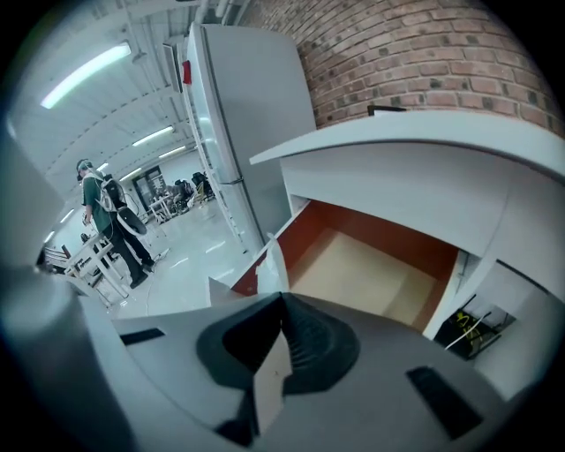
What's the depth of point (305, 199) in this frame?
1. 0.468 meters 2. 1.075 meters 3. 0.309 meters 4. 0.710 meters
3
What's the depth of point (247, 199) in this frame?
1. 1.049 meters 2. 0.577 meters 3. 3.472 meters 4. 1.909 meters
2
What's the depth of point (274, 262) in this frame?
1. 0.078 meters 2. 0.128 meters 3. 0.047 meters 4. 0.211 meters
2
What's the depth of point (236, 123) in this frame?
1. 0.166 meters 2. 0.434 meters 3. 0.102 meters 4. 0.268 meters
2
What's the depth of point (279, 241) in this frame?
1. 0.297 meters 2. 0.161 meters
1
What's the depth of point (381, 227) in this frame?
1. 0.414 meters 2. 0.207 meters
2
